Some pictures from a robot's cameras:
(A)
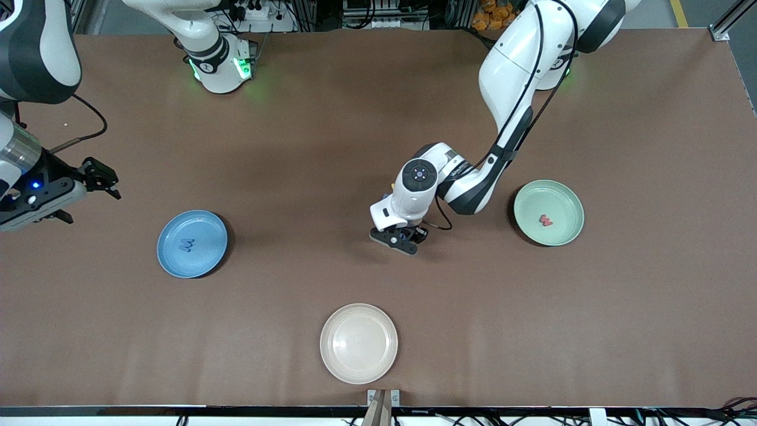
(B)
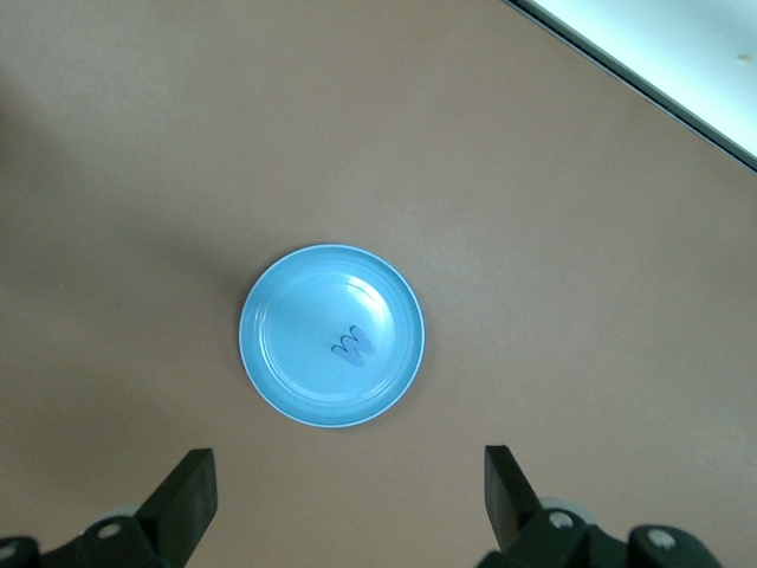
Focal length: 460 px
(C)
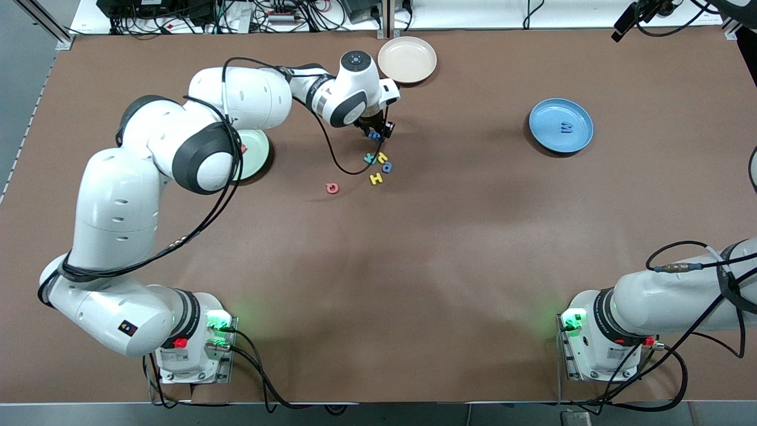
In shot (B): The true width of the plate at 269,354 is 19.8 centimeters.
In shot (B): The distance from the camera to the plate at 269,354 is 50.2 centimeters.
